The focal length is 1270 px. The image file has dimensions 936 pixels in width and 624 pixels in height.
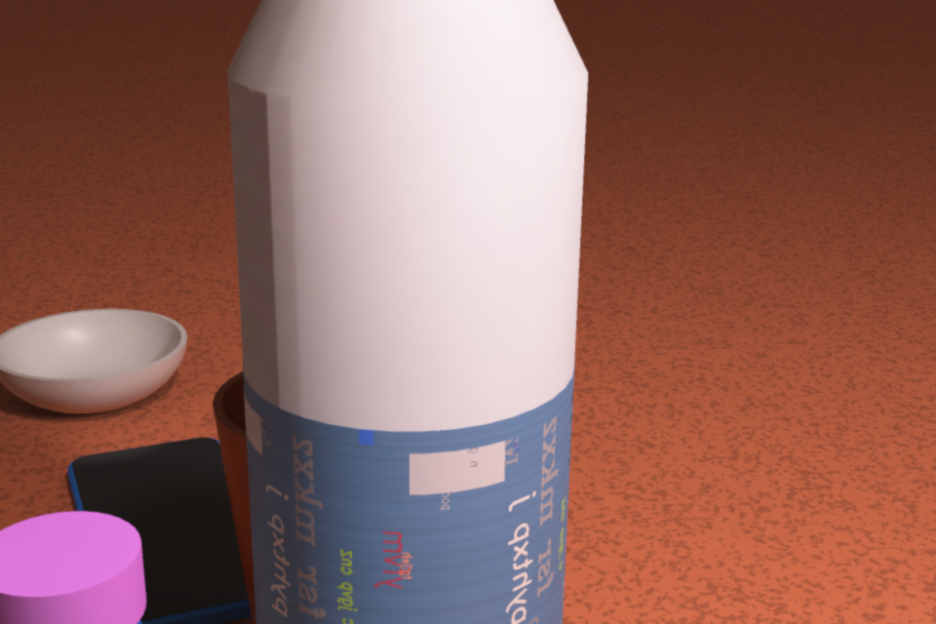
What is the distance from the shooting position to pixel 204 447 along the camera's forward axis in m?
0.614

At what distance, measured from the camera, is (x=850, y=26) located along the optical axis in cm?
207.1

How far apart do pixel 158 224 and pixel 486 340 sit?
734mm

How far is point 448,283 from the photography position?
288 millimetres

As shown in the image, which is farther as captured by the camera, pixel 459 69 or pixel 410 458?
pixel 410 458

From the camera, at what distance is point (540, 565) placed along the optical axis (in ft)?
1.093

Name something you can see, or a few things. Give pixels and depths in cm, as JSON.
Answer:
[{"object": "phone", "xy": [173, 526], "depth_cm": 54.4}]

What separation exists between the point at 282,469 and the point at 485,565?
56mm

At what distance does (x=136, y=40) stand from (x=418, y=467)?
1.658 metres

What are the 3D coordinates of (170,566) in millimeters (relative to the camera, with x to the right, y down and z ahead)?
(-120, 103, 514)

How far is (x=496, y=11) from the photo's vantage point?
0.281m

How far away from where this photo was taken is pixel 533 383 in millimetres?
310

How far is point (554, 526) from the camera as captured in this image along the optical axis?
336 mm

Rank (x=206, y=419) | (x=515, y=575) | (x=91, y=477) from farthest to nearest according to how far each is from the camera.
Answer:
(x=206, y=419) → (x=91, y=477) → (x=515, y=575)

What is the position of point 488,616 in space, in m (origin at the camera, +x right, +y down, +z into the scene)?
(0.005, 0.078, 0.325)

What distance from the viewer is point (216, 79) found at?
155.9 centimetres

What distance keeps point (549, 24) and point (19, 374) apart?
16.92 inches

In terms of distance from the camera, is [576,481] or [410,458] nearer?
[410,458]
